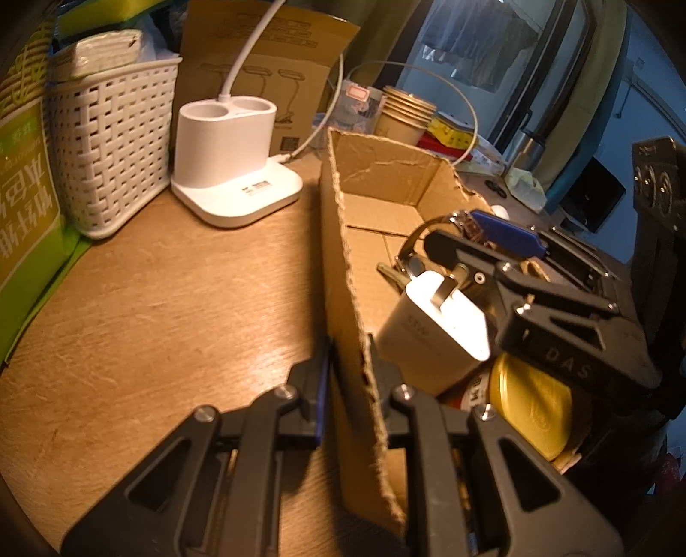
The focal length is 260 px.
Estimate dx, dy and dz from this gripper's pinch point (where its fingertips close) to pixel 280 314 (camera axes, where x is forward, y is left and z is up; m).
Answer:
(0.018, 0.034, 0.013)

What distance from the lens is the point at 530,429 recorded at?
0.067m

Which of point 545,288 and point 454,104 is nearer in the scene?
point 545,288

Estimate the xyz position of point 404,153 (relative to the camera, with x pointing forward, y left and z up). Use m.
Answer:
(0.231, -0.062, 0.120)

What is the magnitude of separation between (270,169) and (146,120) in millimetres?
128

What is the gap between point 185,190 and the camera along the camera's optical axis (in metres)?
0.174

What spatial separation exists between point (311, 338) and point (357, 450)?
0.080 m

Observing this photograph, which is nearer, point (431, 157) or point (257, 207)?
point (257, 207)

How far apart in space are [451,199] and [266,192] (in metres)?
0.166

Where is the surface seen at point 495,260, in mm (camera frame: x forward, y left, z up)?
(114, -77, 8)

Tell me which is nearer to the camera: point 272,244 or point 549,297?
point 549,297

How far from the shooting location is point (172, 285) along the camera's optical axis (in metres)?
0.135

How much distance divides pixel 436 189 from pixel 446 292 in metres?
0.179

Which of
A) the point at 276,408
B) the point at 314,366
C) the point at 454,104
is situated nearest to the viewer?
the point at 276,408

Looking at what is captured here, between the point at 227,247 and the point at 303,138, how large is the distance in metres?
0.178

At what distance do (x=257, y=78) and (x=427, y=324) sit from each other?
254mm

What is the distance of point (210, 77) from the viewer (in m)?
0.165

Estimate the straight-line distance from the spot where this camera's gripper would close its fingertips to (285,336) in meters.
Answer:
0.032

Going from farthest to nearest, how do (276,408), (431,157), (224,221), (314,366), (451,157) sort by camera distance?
(451,157), (431,157), (224,221), (314,366), (276,408)

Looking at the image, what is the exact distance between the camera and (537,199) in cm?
47.1

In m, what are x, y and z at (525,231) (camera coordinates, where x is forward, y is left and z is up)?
(0.133, -0.117, 0.028)

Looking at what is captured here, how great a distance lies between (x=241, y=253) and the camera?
0.553 feet

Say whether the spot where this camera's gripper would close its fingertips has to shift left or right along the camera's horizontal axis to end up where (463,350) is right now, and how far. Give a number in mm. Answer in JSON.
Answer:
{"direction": "right", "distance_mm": 50}

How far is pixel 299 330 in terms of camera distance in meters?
0.146

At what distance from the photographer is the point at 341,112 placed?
252mm

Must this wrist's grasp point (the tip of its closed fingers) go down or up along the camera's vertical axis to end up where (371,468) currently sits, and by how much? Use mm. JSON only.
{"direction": "down", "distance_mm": 17}

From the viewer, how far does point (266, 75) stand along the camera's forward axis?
191 millimetres
